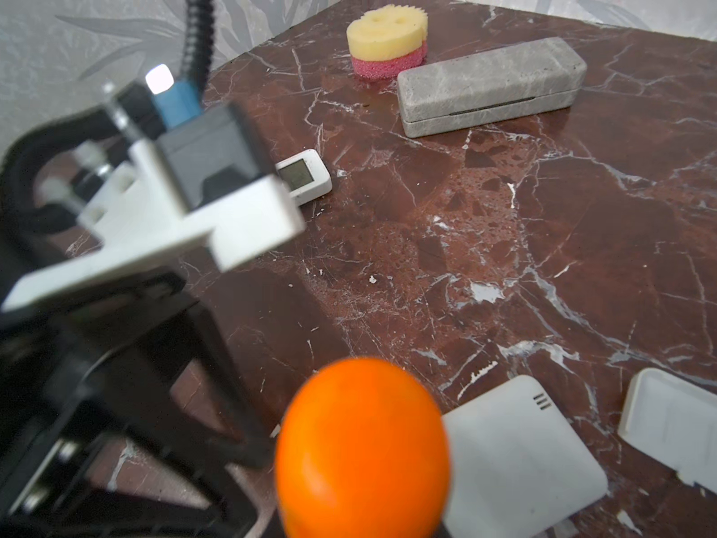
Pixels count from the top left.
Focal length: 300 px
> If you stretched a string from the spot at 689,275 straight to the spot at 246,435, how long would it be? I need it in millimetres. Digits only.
272
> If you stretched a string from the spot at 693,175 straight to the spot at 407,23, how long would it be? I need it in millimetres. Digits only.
319
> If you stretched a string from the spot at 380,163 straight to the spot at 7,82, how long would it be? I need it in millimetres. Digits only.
558
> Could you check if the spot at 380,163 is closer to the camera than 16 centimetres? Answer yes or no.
no
